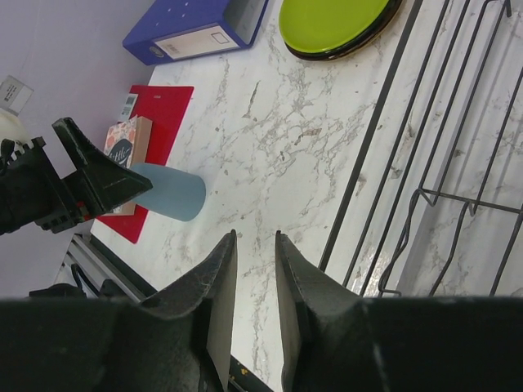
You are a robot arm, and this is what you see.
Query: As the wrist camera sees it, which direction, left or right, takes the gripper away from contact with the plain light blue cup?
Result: Right.
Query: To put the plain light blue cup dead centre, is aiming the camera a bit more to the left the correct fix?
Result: Yes.
